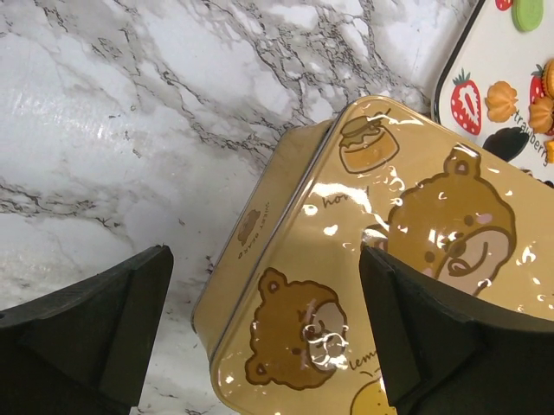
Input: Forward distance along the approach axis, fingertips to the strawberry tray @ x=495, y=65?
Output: around 26.7 centimetres
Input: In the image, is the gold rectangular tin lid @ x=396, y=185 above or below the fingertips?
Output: above
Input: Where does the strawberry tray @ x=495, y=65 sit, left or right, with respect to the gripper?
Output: right
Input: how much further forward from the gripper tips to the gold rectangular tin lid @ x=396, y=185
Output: around 4.0 centimetres
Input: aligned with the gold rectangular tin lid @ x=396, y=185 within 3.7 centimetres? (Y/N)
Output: N
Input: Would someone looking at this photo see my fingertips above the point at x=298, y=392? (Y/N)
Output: Y
